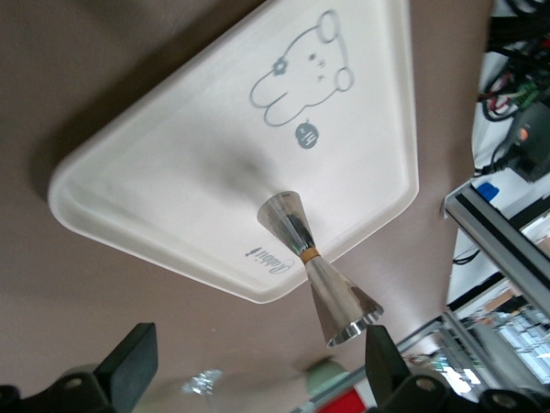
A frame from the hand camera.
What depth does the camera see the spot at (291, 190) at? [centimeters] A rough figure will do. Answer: 29cm.
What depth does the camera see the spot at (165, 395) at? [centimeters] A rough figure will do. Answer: 55cm.
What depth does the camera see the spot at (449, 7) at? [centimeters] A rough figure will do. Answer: 22cm.
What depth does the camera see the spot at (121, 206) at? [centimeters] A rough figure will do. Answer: 22cm.
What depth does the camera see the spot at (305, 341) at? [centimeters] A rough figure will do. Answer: 72cm.
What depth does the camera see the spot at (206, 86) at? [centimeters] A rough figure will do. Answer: 18cm.
